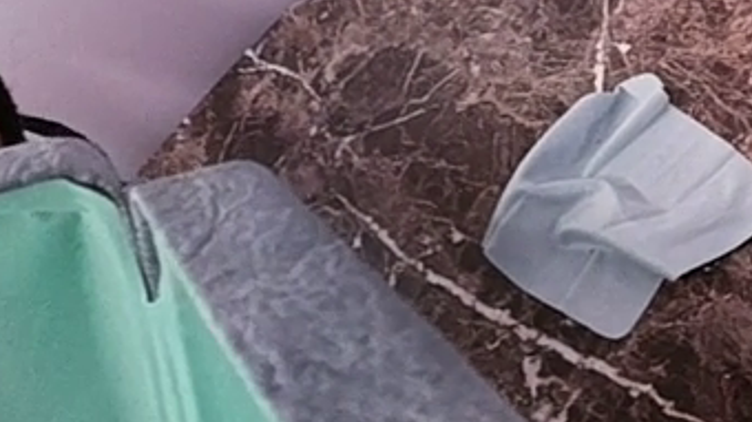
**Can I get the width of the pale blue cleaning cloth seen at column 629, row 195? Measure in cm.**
11.4 centimetres

